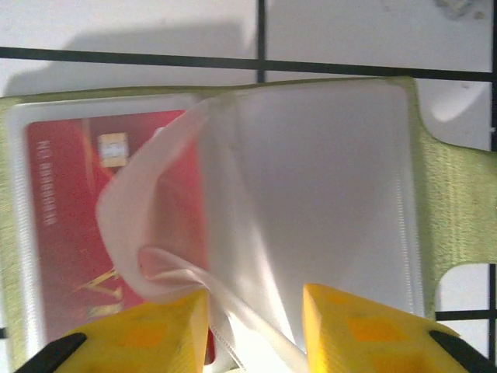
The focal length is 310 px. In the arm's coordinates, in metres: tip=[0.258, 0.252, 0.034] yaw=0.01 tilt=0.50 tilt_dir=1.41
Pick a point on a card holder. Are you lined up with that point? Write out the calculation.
Card holder: pixel (446, 202)
Spot straight below the gripper: (249, 283)
Offset right in the picture ≈ 0.082 m
Offset up in the picture ≈ 0.028 m
Picture right, in the arm's axes = (cos(yaw), sin(yaw)) = (cos(0.01), sin(0.01)) = (1.000, 0.010)
Picture up, in the arm's axes = (-sin(yaw), cos(yaw)) = (-0.010, 1.000)
Move = offset right * picture right + offset up * picture up = 0.082 * (1.000, 0.010) + 0.028 * (-0.010, 1.000) = (0.082, 0.029) m
Goal = tip + move = (0.258, 0.252) + (0.082, 0.029) = (0.340, 0.281) m
Length of the move = sqrt(0.082^2 + 0.029^2) = 0.087 m
Lined up (within 0.02 m)? 0.087 >= 0.02, so no
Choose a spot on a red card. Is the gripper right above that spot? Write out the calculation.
Red card: pixel (69, 202)
Spot straight below the gripper: (249, 283)
Offset right in the picture ≈ -0.062 m
Offset up in the picture ≈ 0.032 m
Picture right, in the arm's axes = (cos(yaw), sin(yaw)) = (cos(0.01), sin(0.01)) = (1.000, 0.010)
Picture up, in the arm's axes = (-sin(yaw), cos(yaw)) = (-0.010, 1.000)
Move = offset right * picture right + offset up * picture up = -0.062 * (1.000, 0.010) + 0.032 * (-0.010, 1.000) = (-0.062, 0.031) m
Goal = tip + move = (0.258, 0.252) + (-0.062, 0.031) = (0.196, 0.283) m
Length of the move = sqrt((-0.062)^2 + 0.031^2) = 0.069 m
Lined up (within 0.02 m)? 0.069 >= 0.02, so no
